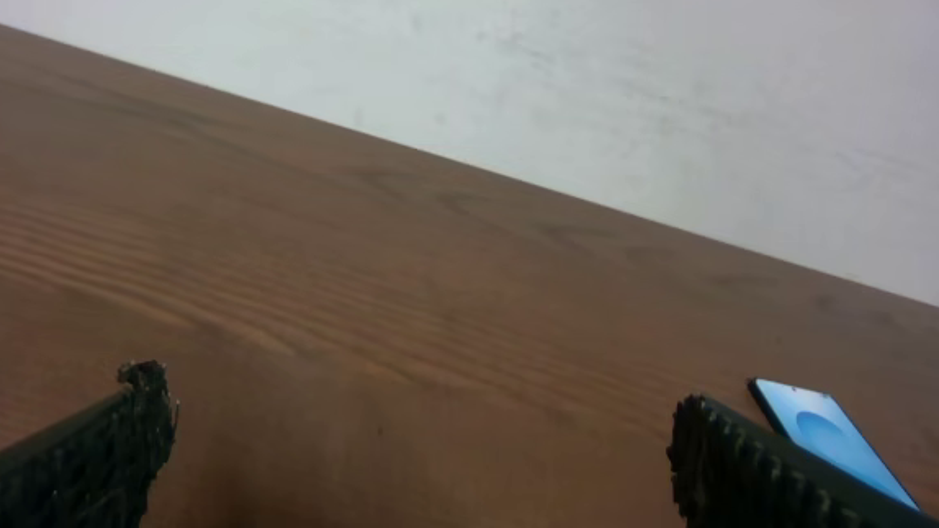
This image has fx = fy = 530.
Prompt: How far ahead, along the approach direction, is the phone located at (807, 419) from the gripper fingers? Reply in plain English.
Response: About 22.3 cm.

Prompt: In the left-right direction, how far is the phone located at (807, 419) from the fingers? Reply in plain English.
Response: From here, 29.0 cm right.

